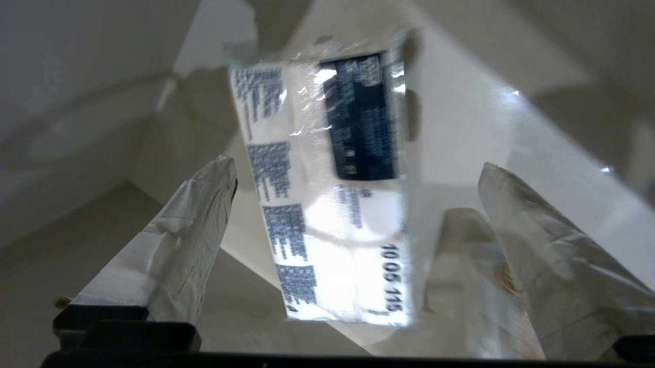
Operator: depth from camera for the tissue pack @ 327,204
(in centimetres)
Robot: About 20.8cm.
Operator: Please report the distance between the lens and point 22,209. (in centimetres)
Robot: 18.5cm.
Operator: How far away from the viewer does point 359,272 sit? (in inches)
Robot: Point 359,272 sits about 8.8in away.
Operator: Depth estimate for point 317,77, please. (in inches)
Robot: About 7.1in from the camera.
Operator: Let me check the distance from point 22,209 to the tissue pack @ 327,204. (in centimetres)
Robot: It comes to 17.2cm.
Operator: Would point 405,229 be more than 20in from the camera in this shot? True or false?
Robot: false
